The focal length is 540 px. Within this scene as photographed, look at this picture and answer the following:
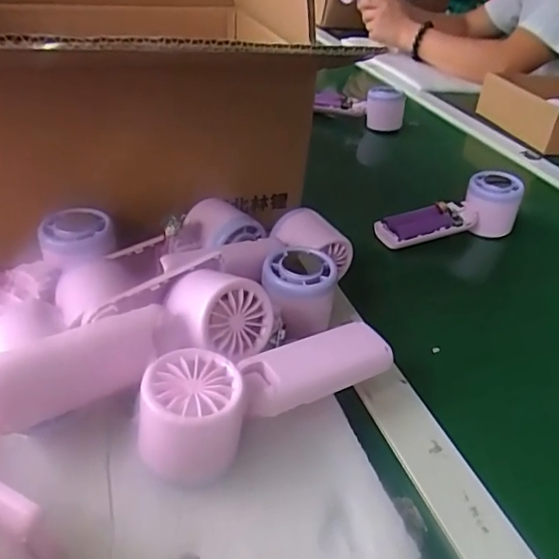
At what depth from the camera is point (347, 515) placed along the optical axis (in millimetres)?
290

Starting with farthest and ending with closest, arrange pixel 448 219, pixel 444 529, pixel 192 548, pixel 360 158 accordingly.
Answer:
pixel 360 158 → pixel 448 219 → pixel 444 529 → pixel 192 548

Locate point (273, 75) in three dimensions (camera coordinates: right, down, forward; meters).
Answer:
(-0.005, -0.157, 0.416)

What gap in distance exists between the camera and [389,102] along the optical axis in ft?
2.69

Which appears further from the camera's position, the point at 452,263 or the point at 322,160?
the point at 322,160

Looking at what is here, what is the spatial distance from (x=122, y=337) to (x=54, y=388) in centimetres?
4.3

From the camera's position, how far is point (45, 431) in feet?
1.00

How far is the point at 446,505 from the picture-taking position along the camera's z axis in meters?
0.32

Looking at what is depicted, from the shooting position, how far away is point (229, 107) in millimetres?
455

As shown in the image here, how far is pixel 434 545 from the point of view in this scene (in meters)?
0.29

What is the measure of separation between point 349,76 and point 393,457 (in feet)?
3.76

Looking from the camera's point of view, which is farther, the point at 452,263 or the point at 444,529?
the point at 452,263

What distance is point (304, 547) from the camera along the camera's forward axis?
274 mm

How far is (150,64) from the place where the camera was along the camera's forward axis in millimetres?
388

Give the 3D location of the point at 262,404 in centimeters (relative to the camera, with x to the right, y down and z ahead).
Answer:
(-1.0, 7.1, 30.9)

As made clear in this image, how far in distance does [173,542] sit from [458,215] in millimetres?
428

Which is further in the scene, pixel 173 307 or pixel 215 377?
pixel 173 307

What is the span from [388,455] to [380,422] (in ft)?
0.08

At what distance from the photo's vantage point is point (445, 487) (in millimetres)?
323

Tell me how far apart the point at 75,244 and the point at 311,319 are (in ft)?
0.61

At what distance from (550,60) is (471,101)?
219mm

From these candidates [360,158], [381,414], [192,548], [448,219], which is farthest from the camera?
[360,158]

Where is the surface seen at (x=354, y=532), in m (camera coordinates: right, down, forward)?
(0.039, 0.132, 0.283)
